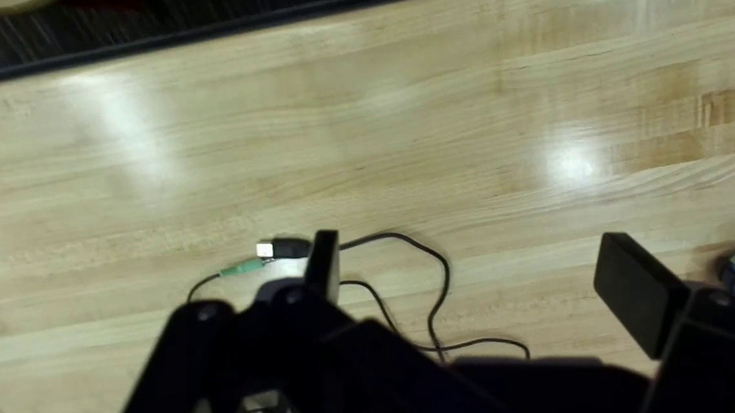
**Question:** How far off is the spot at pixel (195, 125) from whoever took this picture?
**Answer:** 35.5 cm

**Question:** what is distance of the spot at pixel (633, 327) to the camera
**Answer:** 13.6 cm

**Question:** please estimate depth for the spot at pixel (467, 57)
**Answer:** 32.9 cm

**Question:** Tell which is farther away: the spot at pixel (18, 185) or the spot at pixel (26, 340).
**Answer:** The spot at pixel (26, 340)

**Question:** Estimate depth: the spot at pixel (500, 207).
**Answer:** 37.8 cm

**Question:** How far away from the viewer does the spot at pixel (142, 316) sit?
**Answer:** 42.8 cm

